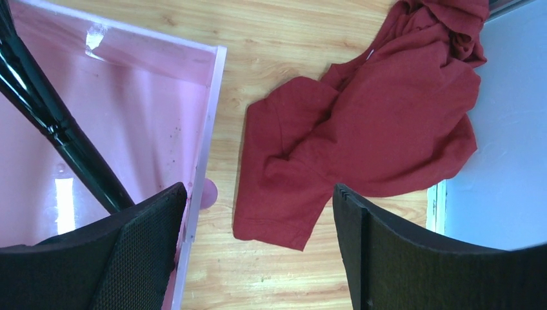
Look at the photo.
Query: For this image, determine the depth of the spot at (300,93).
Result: 36.8 cm
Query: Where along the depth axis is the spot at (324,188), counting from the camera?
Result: 38.2 cm
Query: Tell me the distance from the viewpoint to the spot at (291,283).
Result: 38.6 cm
